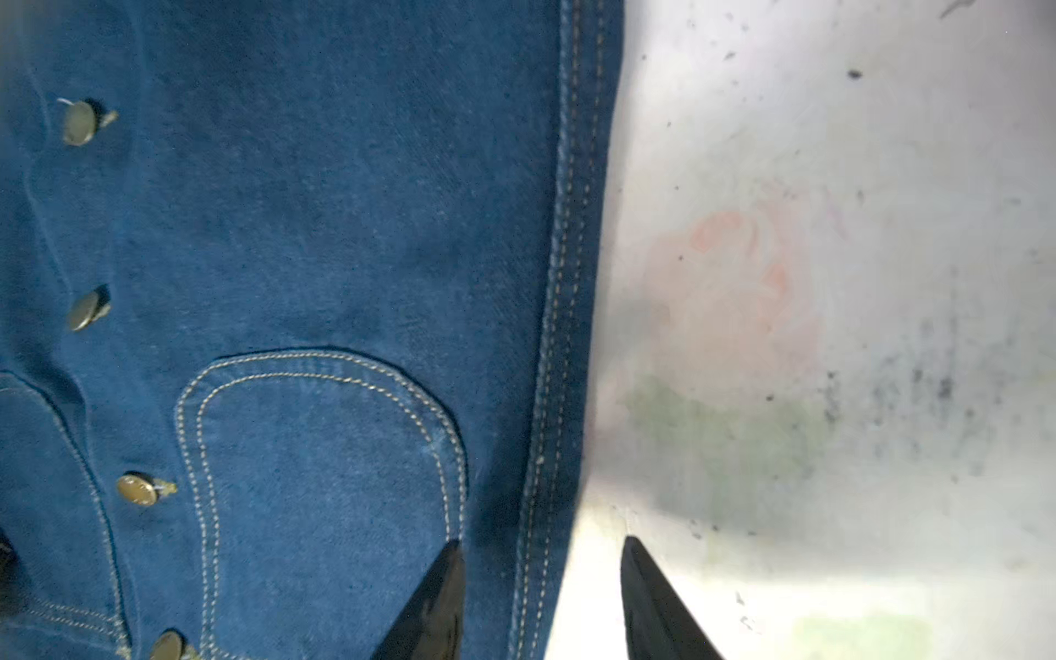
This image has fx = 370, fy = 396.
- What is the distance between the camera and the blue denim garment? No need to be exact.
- 11 cm.
